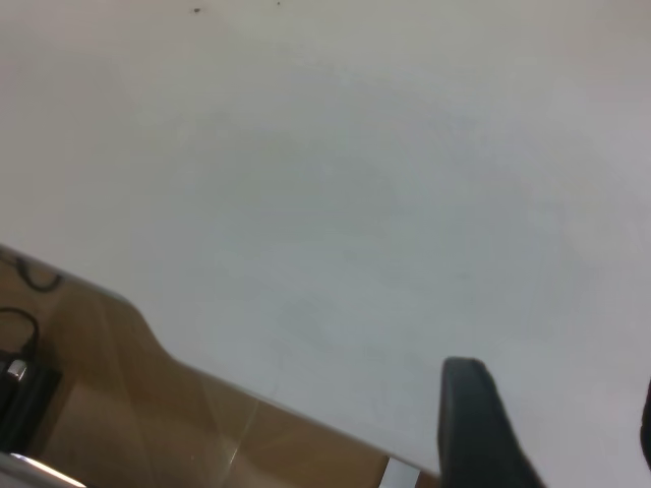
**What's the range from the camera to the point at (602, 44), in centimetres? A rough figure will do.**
about 52 cm

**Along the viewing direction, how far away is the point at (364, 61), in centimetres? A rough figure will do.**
about 50 cm

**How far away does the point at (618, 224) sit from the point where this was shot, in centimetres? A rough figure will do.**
about 46 cm

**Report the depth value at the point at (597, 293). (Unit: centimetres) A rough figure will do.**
about 44 cm

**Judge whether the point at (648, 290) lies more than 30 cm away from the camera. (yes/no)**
yes

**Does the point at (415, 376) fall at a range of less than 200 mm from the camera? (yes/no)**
no

